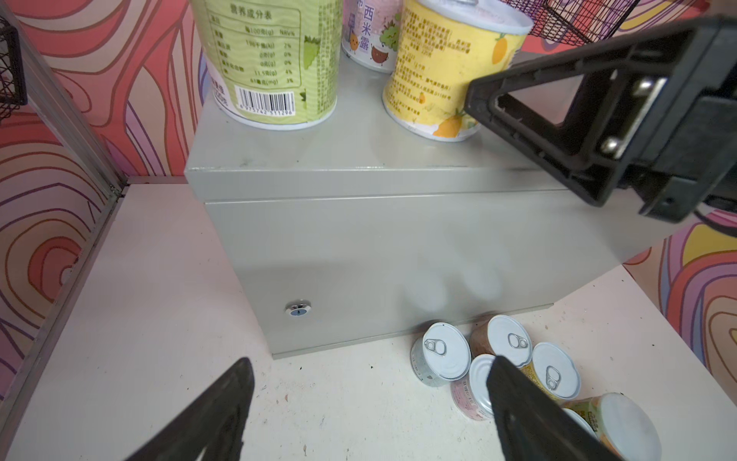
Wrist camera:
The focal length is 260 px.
[INFO] fingers to the green-labelled can at (270, 43) forward along the gripper's axis: 7.7 cm
[INFO] fingers to the lock forward along the gripper's axis: 14.1 cm
[INFO] fingers to the pink-labelled can at (469, 391) forward along the gripper's axis: 16.3 cm
[INFO] the green-labelled can at (270, 43) vertical displacement from TCP boresight, wrist camera: up: 10.4 cm
[INFO] the lock left-right relation to gripper: left
[INFO] the green-labelled can at (270, 43) offset from gripper (L/R): left: 4.4 cm
[INFO] the pink-labelled can at (469, 391) left-right offset from the jaws: right: 14.1 cm
